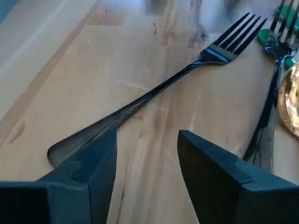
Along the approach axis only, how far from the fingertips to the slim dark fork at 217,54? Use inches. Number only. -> 3.6
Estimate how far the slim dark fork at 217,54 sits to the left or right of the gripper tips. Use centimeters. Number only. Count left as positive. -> -6.9
